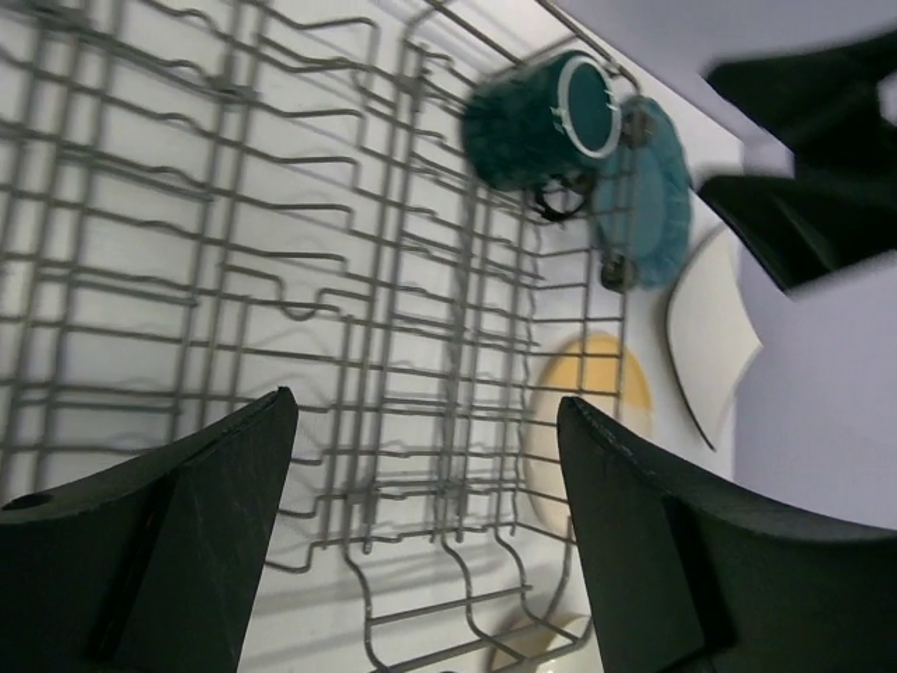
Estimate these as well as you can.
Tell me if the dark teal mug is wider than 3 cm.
yes
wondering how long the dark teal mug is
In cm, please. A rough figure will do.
Around 12 cm long.
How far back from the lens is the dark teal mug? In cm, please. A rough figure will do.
38 cm from the camera.
